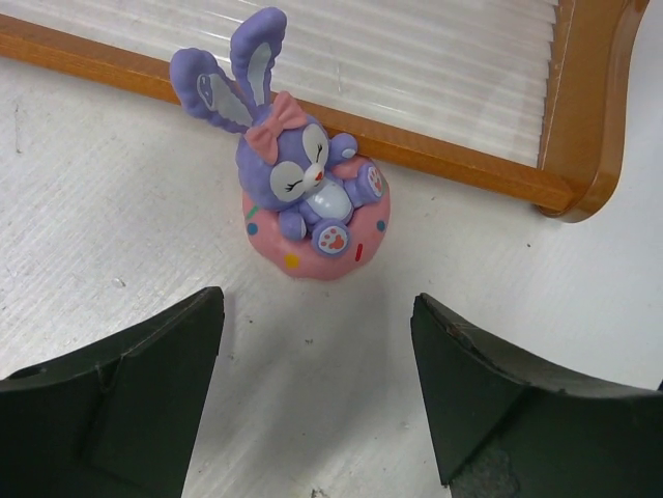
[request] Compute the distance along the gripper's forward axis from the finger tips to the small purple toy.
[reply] Around 0.025 meters forward.
